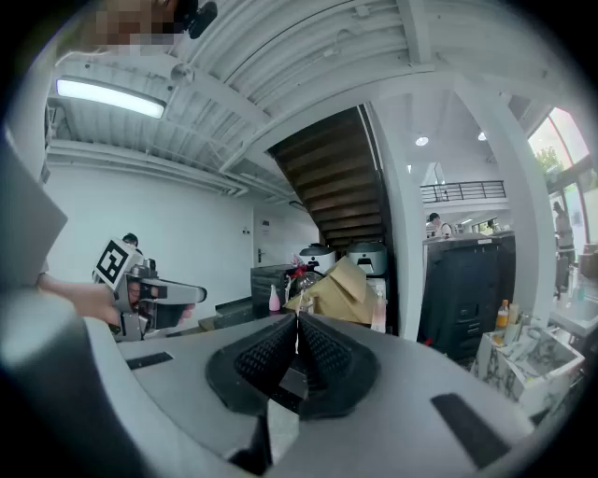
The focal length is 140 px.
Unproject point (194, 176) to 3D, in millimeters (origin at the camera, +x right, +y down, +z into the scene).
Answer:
(-1661, -1037, 1818)

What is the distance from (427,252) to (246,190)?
9.379ft

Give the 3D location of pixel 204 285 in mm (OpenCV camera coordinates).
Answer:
(-1669, 760, 2140)

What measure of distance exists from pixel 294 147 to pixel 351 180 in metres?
0.942

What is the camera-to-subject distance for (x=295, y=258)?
5.222ft

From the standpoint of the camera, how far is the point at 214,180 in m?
2.057

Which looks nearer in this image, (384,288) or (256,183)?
(384,288)

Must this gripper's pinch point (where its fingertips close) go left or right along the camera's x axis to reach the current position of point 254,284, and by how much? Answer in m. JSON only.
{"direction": "left", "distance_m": 0.491}

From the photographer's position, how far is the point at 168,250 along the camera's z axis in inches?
68.53

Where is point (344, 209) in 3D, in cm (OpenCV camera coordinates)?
(81.0, -58.5, 243.6)

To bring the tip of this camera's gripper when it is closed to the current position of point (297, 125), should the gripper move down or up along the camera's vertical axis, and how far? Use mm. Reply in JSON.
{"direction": "up", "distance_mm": 1343}

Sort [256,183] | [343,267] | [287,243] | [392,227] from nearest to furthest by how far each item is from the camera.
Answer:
1. [343,267]
2. [392,227]
3. [256,183]
4. [287,243]

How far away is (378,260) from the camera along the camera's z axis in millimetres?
1605

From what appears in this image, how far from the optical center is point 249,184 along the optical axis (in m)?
2.657

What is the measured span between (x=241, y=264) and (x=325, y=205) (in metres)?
2.042

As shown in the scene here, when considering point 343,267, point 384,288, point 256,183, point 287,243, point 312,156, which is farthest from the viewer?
point 287,243

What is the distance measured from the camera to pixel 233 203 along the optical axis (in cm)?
274.5

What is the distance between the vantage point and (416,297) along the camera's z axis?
0.736 metres

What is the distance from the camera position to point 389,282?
5.205 ft

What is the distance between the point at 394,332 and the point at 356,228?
1.985m

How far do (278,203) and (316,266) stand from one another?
2316 millimetres

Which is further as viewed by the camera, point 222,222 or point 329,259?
point 222,222

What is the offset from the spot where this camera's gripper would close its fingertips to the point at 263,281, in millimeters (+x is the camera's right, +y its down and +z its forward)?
(-360, 358, 1303)

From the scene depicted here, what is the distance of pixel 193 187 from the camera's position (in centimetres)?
210.2

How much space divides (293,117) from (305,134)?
16.92 inches

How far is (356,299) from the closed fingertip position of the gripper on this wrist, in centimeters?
78.3
